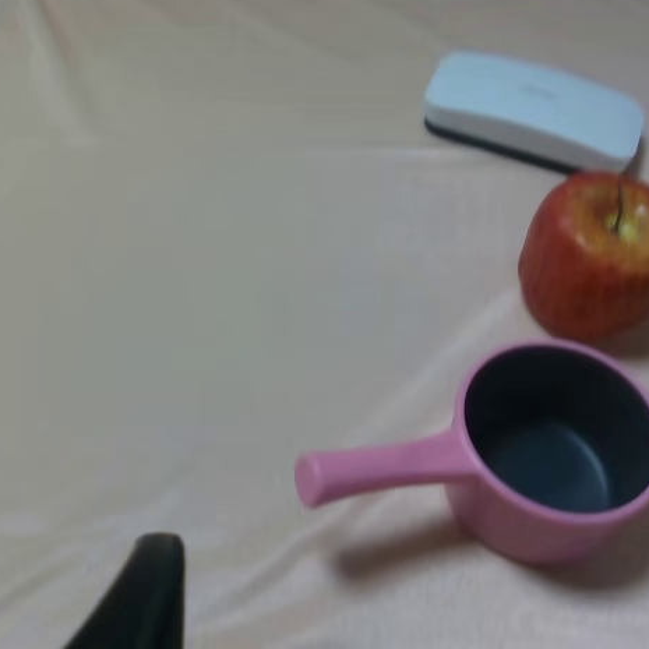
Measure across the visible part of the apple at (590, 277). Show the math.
Real size ≈ 8.2 cm
Edges: (590, 173), (590, 339)
Size in pixels = 339 - 173 = 166 px
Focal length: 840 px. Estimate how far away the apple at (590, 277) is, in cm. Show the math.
Distance from the camera = focal length × real size / size in pixels = 840 × 8.2 / 166 = 41.5 cm
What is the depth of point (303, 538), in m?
0.377
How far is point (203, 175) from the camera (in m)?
0.512
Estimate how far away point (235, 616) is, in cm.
35.8
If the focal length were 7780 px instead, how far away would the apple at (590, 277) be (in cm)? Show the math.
Distance from the camera = focal length × real size / size in pixels = 7780 × 8.2 / 166 = 384.3 cm
